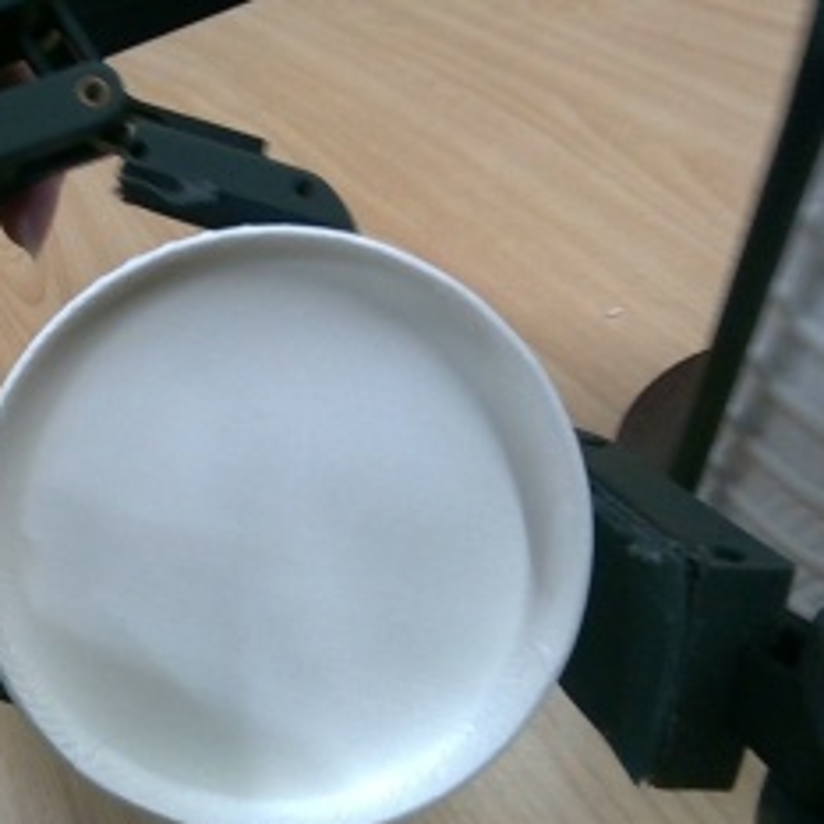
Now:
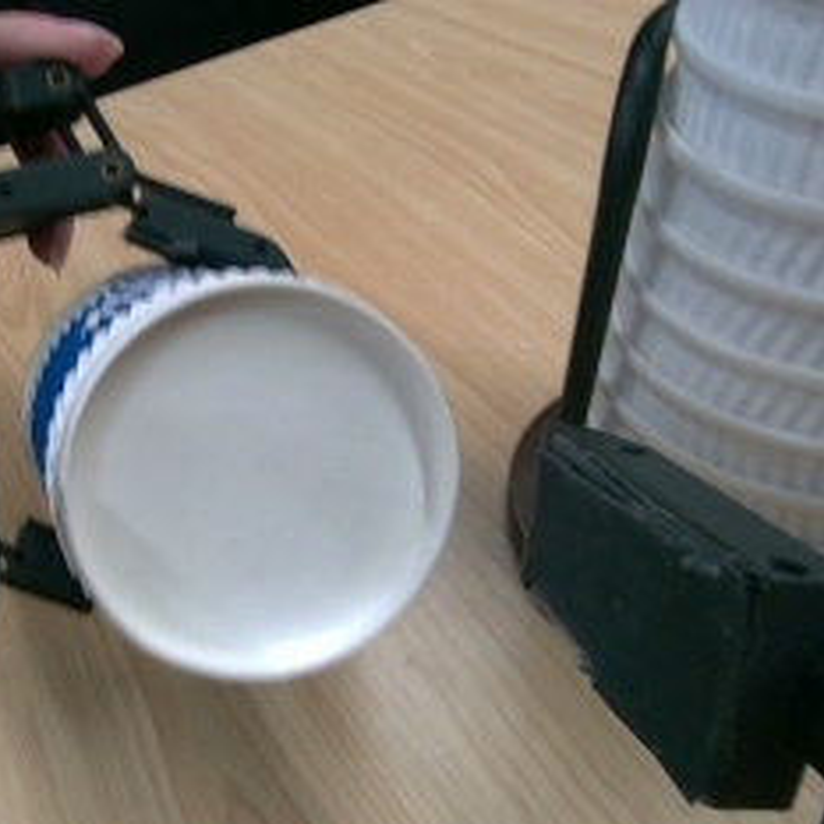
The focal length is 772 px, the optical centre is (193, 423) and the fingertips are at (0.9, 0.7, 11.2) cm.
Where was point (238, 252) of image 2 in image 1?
[273, 198]
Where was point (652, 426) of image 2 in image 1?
[822, 411]
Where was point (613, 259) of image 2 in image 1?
[786, 204]
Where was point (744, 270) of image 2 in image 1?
out of view
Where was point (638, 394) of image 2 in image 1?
[808, 374]
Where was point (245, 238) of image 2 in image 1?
[281, 176]
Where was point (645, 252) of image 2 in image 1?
out of view
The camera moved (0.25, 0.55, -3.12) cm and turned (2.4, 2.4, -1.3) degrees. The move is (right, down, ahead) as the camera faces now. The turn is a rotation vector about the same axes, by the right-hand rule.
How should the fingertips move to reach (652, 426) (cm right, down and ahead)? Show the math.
Same point in image 1: (822, 411)
Lens distortion: small
Corrected for the turn = (822, 411) rotated by (-2.4, -2.4, 1.3) degrees = (770, 457)
Disparity in x = 770 - 652 = 118 px
Pixels from centre = 770 - 193 = 577 px
Depth = (focal length * move right - pixels from centre * move ahead) / disparity = (772 * 0.25 - 577 * (-3.12)) / 118 = (193 - (-1800.24)) / 118 = 1993.24 / 118 = 16.9 cm
Right of the camera ≈ 10.2 cm
Down from the camera ≈ 0.1 cm
Offset = (right, down, depth) - fingertips = (10.2, 0.1, 16.9) - (0.9, 0.7, 11.2) = (9.3, -0.6, 5.7) cm
If I closed now, would that point be between the fingertips? no
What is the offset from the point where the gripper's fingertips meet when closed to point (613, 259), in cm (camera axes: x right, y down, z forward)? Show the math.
Same point in image 1: (786, 204)
Lens distortion: small
Corrected for the turn = (786, 204) rotated by (-2.4, -2.4, 1.3) degrees = (735, 257)
Disparity in x = 735 - 613 = 122 px
Pixels from centre = 735 - 193 = 542 px
Depth = (focal length * move right - pixels from centre * move ahead) / disparity = (772 * 0.25 - 542 * (-3.12)) / 122 = (193 - (-1691.04)) / 122 = 1884.04 / 122 = 15.4 cm
Right of the camera = (x - centre x) * depth / focal length = (613 - 193) * 15.4 / 772 = 8.4 cm
Down from the camera = (y - centre y) * depth / focal length = (259 - 423) * 15.4 / 772 = -3.3 cm
Offset = (right, down, depth) - fingertips = (8.4, -3.3, 15.4) - (0.9, 0.7, 11.2) = (7.5, -4.0, 4.2) cm
If I closed now, would that point be between the fingertips? no
